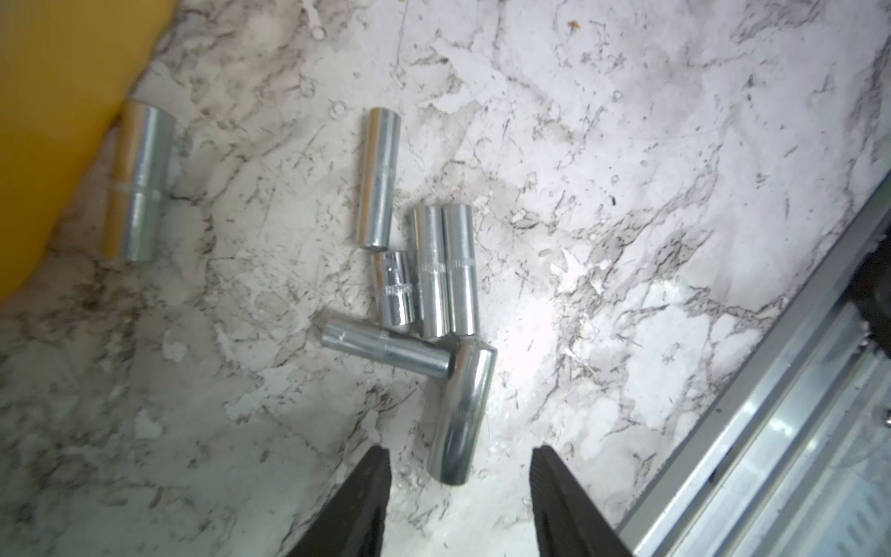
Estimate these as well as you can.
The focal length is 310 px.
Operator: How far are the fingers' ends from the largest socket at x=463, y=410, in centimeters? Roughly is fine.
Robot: 2 centimeters in a straight line.
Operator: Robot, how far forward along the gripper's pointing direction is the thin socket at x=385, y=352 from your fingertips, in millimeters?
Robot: Approx. 25 millimeters.
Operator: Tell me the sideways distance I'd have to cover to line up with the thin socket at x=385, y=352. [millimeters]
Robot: It comes to 24 millimeters left.
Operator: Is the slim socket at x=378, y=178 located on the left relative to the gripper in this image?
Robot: yes
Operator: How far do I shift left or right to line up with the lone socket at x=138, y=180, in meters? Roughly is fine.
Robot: 0.09 meters left, roughly.
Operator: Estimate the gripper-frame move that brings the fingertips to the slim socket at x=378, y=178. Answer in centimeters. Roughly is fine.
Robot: Move the gripper 3 centimeters left, 7 centimeters up and 5 centimeters forward.
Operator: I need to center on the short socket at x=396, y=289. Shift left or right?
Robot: The answer is left.
